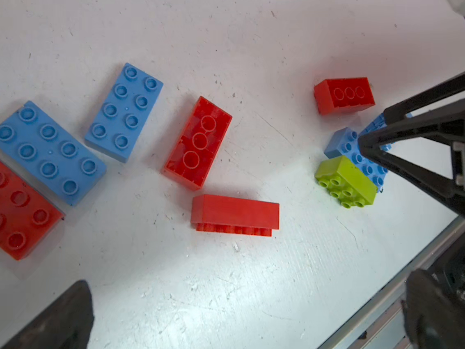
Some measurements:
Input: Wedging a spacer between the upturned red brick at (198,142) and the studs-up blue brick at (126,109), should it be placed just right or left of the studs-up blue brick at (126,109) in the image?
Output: right
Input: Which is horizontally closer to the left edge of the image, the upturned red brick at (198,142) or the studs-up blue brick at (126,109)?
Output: the studs-up blue brick
